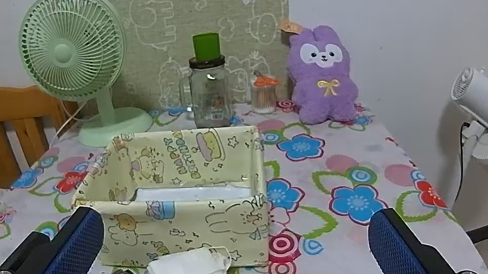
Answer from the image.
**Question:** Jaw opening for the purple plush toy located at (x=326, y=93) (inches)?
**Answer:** 4.7 inches

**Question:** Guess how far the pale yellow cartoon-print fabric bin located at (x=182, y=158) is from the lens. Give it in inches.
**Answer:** 16.6 inches

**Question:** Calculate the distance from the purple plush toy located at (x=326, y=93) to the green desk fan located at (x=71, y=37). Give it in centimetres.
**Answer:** 48.5 centimetres

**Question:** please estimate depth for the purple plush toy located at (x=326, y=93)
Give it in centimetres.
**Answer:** 60.6 centimetres

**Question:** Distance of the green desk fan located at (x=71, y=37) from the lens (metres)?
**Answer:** 0.483 metres

